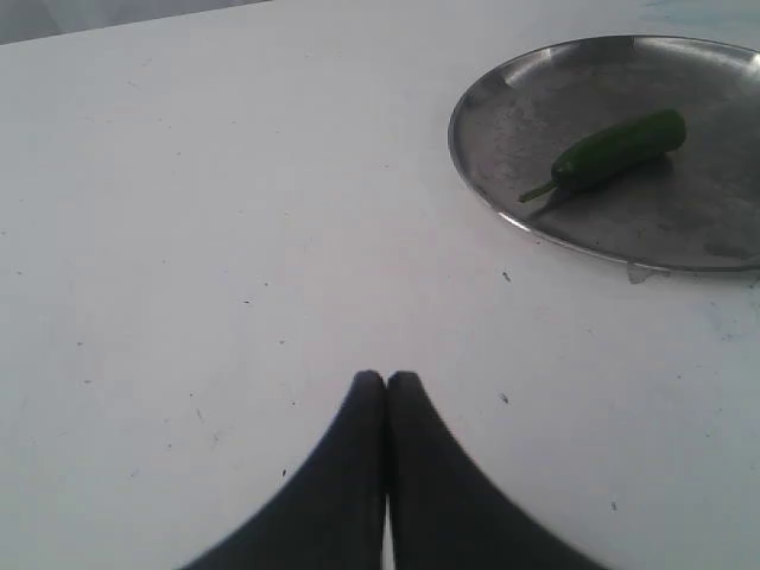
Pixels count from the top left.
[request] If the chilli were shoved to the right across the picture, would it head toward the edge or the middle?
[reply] The edge.
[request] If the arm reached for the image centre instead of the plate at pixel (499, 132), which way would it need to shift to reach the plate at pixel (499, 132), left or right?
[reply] Right.
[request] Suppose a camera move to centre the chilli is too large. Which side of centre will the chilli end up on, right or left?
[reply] Left.
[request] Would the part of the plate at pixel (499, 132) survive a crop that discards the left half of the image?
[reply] Yes.
